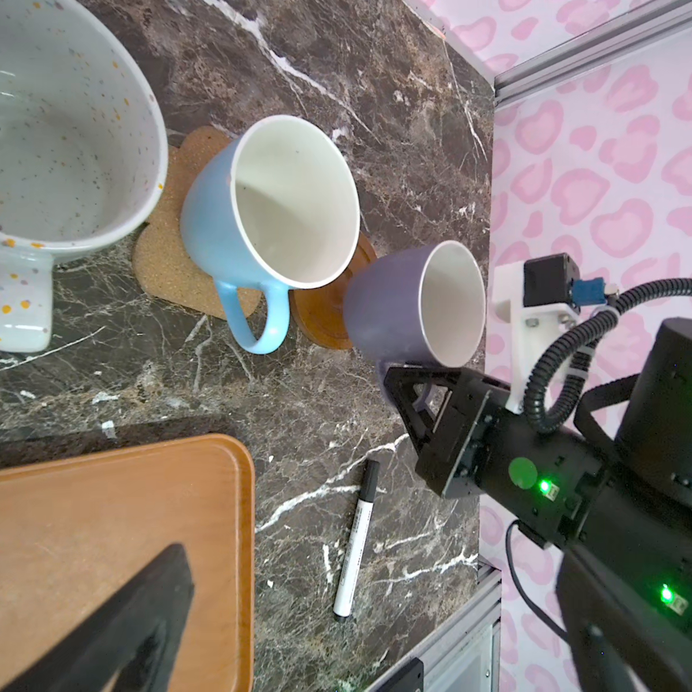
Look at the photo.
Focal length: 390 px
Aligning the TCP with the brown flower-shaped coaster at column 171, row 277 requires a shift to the left.
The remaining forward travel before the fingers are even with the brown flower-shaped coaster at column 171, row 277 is 193 millimetres.
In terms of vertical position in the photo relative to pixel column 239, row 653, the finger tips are further up.
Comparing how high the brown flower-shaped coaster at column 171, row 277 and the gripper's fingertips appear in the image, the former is higher.
